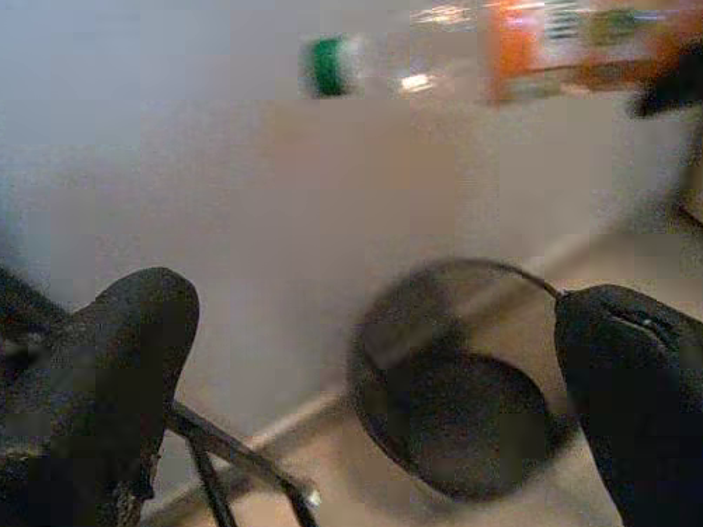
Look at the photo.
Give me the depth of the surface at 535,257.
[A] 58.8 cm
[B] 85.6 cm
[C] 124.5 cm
[B]
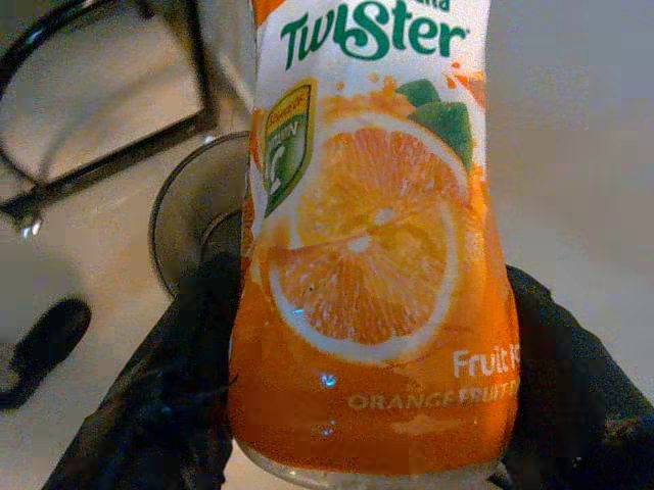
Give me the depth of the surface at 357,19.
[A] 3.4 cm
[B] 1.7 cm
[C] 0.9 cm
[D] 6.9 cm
[D]
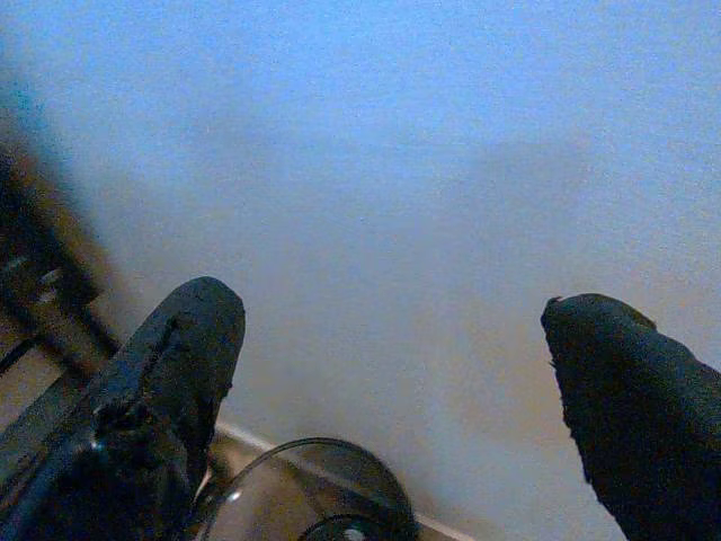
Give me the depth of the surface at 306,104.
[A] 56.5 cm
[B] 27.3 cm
[B]
